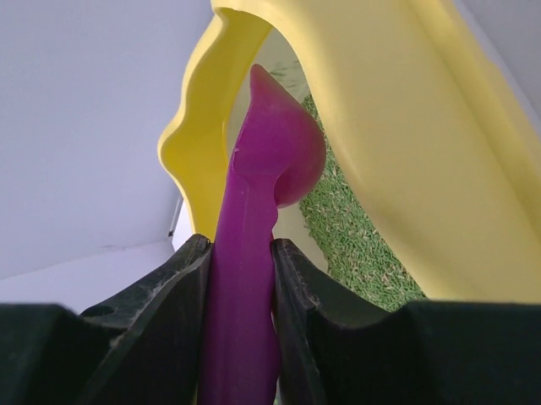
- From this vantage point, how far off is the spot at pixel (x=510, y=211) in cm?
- 15.4 cm
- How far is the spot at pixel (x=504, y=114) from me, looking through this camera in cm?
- 15.6 cm
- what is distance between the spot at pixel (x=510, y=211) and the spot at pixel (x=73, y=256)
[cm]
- 98.8 cm
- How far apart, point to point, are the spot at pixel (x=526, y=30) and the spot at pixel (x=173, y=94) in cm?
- 49.8 cm
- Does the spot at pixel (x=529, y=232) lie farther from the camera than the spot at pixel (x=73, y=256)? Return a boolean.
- false
